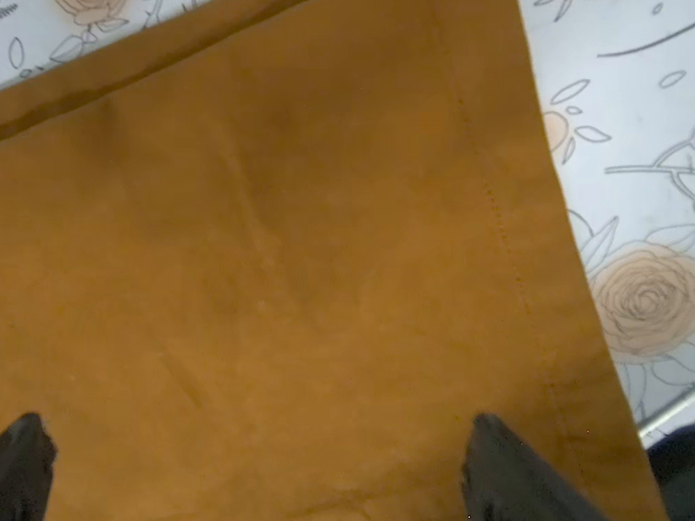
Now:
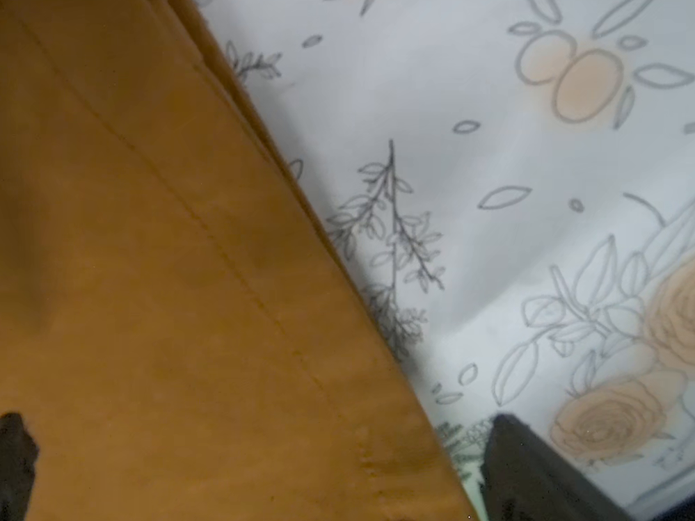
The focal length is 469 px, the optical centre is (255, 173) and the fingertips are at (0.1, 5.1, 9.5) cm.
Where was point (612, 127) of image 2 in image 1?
[561, 162]
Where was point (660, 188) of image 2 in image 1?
[590, 208]
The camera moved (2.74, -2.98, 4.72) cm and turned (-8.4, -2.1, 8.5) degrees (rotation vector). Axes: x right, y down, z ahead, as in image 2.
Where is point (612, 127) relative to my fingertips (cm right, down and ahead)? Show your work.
In image 1: (561, 162)
Lens distortion: small
Corrected for the turn = (561, 162) rotated by (8.4, 2.1, -8.5) degrees = (583, 43)
Shift in y = 43 - 127 = -84 px
Pixels from centre = 43 - 173 = -130 px
Depth = (focal length * move down - pixels from centre * move ahead) / shift = (469 * (-2.98) - (-130) * 4.72) / (-84) = (-1397.62 - (-613.6)) / (-84) = -784.02 / (-84) = 9.3 cm
Right of the camera = (x - centre x) * depth / focal length = (612 - 255) * 9.3 / 469 = 7.1 cm
Down from the camera = (y - centre y) * depth / focal length = (127 - 173) * 9.3 / 469 = -0.9 cm
Offset = (right, down, depth) - fingertips = (7.1, -0.9, 9.3) - (0.1, 5.1, 9.5) = (7.0, -6.0, -0.2) cm
Between the fingers? no
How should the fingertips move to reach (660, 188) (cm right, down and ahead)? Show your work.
In image 1: (590, 208)
Lens distortion: small
Corrected for the turn = (590, 208) rotated by (8.4, 2.1, -8.5) degrees = (616, 86)
Shift in y = 86 - 188 = -102 px
Pixels from centre = 86 - 173 = -87 px
Depth = (focal length * move down - pixels from centre * move ahead) / shift = (469 * (-2.98) - (-87) * 4.72) / (-102) = (-1397.62 - (-410.64)) / (-102) = -986.98 / (-102) = 9.7 cm
Right of the camera = (x - centre x) * depth / focal length = (660 - 255) * 9.7 / 469 = 8.4 cm
Down from the camera = (y - centre y) * depth / focal length = (188 - 173) * 9.7 / 469 = 0.3 cm
Offset = (right, down, depth) - fingertips = (8.4, 0.3, 9.7) - (0.1, 5.1, 9.5) = (8.3, -4.8, 0.2) cm
Between the fingers? no
